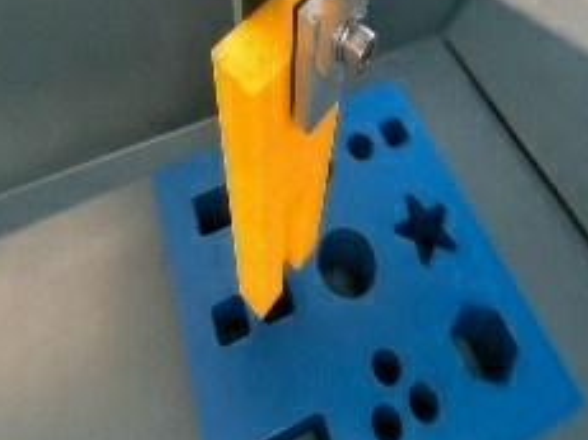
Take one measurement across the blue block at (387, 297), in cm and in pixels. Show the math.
Physical span ≈ 22.6 cm
Edges: (192, 374), (498, 254)
Apparent span = √((498 − 192)² + (374 − 254)²) = 329 px
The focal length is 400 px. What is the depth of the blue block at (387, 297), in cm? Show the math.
Depth = focal length × physical span / apparent span = 400 × 22.6 / 329 = 27.5 cm
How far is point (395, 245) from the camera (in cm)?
29.3
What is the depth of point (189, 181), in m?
0.317
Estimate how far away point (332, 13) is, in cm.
11.6
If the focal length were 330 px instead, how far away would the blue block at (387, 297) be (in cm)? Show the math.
Depth = focal length × physical span / apparent span = 330 × 22.6 / 329 = 22.7 cm
